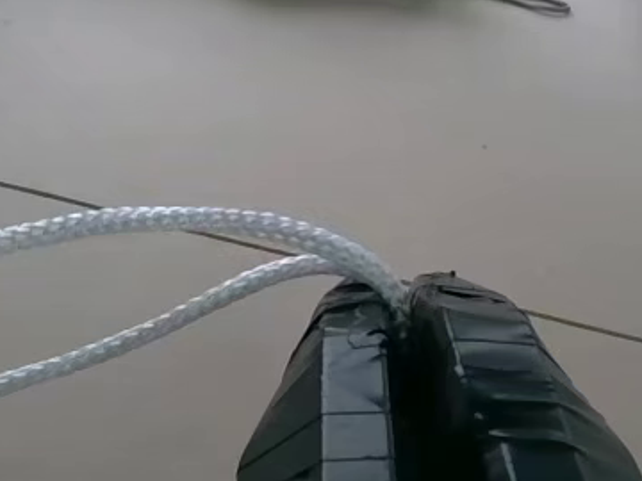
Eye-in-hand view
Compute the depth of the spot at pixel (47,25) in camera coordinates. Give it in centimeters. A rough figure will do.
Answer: Roughly 26 cm.
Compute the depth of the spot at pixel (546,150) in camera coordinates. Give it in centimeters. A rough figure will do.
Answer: Roughly 23 cm.
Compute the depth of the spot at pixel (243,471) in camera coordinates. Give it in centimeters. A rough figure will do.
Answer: Roughly 6 cm.
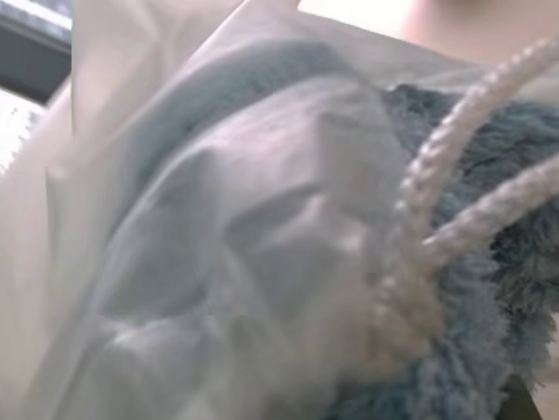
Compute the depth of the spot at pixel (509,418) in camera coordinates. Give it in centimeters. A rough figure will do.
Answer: Roughly 6 cm.
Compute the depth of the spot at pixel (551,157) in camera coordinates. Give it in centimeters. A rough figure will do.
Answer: Roughly 7 cm.
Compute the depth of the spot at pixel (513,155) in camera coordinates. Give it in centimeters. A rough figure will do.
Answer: Roughly 7 cm.
